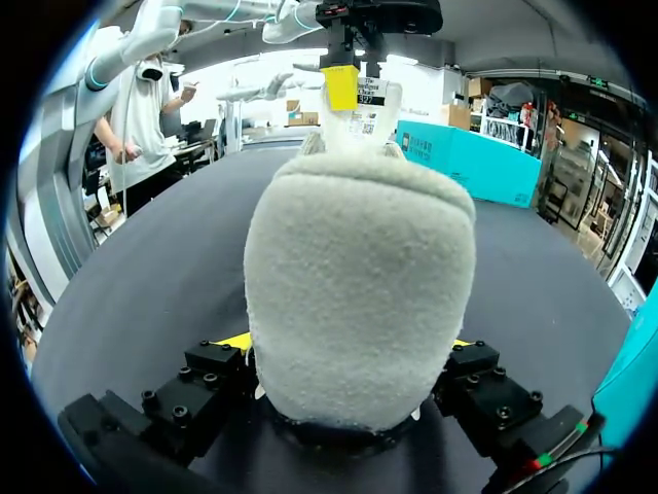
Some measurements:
1. How much further from the camera does pixel x=315, y=89 appear to be than pixel x=297, y=134, in cm? Reply in plain English.
Roughly 49 cm.
2. Depth reading at pixel x=174, y=293, in cm? Reply in plain English.
15 cm.
3. Pixel x=223, y=325 is it farther from camera than pixel x=455, y=171?
no
